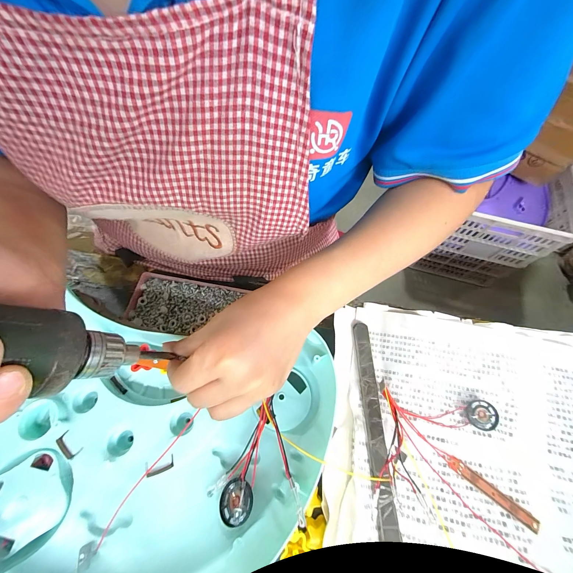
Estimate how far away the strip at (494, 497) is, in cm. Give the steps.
Opposite edges: (446, 457), (539, 528)
True span ≈ 10.8 cm
Apparent span = √((539 − 446)² + (528 − 457)²) = 117 px
Focal length ≈ 250 px
Distance = focal length × true span / apparent span = 250 × 10.8 / 117 = 23.1 cm
